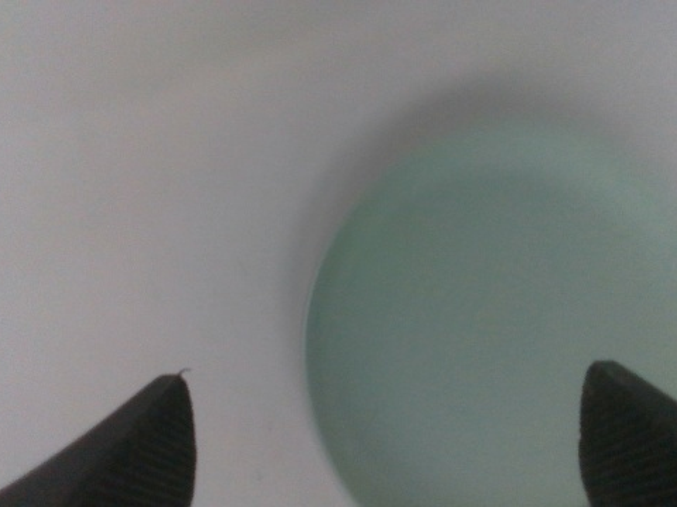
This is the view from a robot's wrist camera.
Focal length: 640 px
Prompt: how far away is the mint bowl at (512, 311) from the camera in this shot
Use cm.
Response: 28.3

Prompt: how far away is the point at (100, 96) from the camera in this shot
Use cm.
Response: 28.5

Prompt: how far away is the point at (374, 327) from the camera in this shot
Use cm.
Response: 27.5

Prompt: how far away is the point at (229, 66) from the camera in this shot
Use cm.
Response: 29.2

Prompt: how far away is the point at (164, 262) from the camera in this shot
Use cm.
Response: 27.6

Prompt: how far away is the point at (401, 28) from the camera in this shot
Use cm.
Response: 30.2

